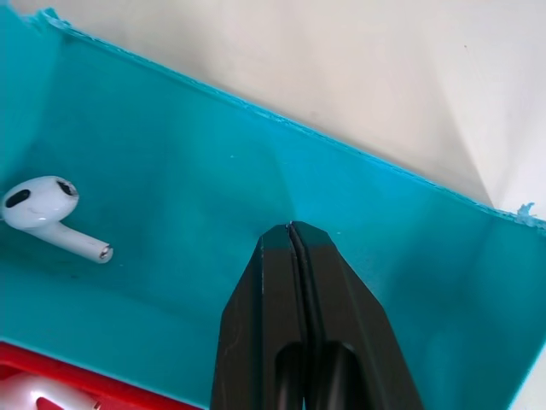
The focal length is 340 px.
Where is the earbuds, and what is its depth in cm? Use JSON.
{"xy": [47, 209], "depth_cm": 9.9}
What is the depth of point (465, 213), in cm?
12.3
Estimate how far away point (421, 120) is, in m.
0.116
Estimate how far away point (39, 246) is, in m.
0.105
